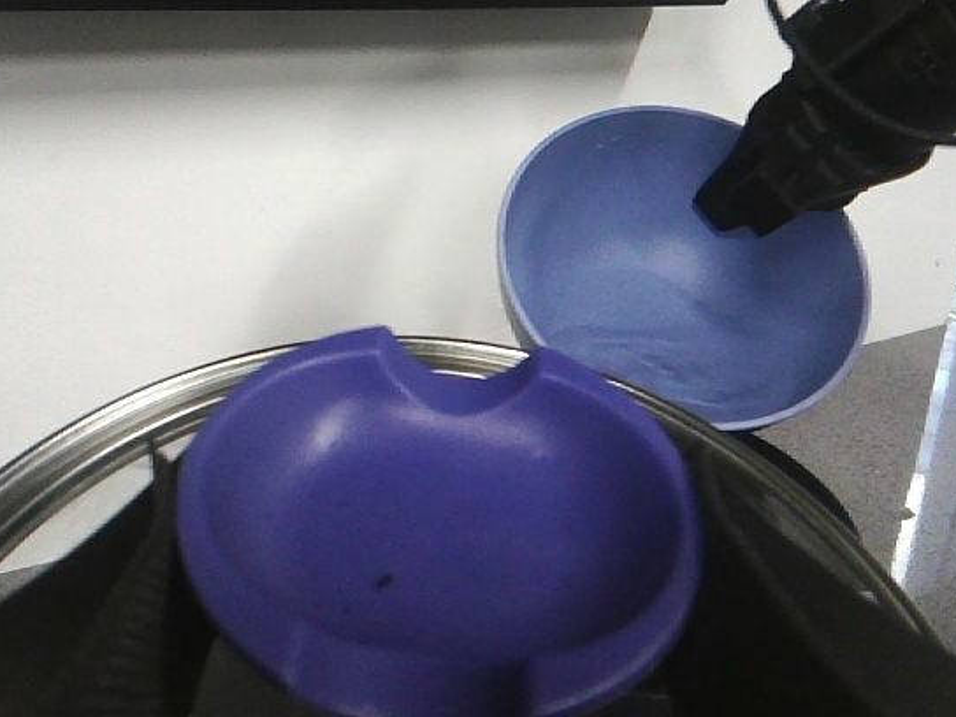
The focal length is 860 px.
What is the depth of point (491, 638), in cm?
9.8
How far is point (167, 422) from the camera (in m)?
0.179
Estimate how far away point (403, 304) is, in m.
0.550
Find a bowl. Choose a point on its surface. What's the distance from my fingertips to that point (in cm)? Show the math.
Where the fingertips would meet: pixel (442, 506), depth ≈ 11.6 cm
Bowl: pixel (738, 325), depth ≈ 37.4 cm
Ahead = object depth - fingertip depth = 37.4 - 11.6 = 25.8 cm
Right of the fingertips ≈ 12.6 cm
Down from the fingertips ≈ -0.5 cm
Distance = √(ahead² + right² + down²) = √(25.8² + 12.6² + (-0.5)²) = 28.7 cm
